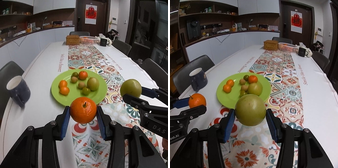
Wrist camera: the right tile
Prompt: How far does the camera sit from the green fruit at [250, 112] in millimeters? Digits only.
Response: 96

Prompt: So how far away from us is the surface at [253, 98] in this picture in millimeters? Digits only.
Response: 105

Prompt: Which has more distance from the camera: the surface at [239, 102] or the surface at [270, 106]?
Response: surface at [270, 106]

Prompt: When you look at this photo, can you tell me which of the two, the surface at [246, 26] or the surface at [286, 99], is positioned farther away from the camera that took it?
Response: surface at [246, 26]

